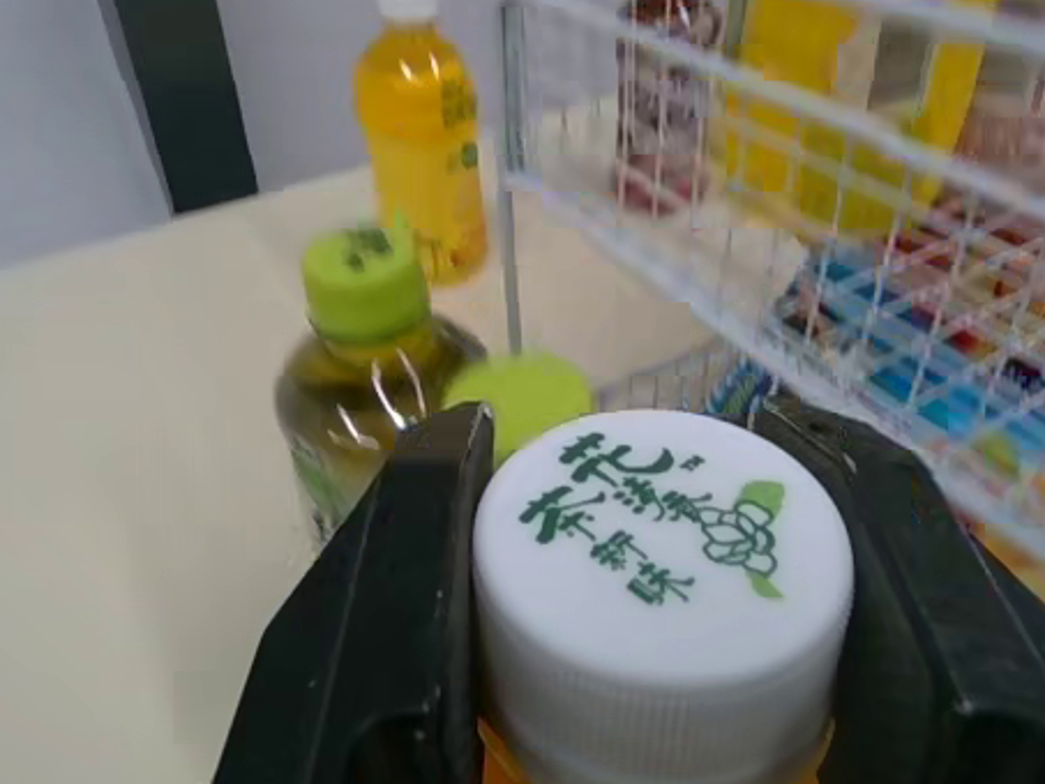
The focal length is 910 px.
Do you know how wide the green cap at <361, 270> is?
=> 2.9 centimetres
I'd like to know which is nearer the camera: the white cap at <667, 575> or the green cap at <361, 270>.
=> the white cap
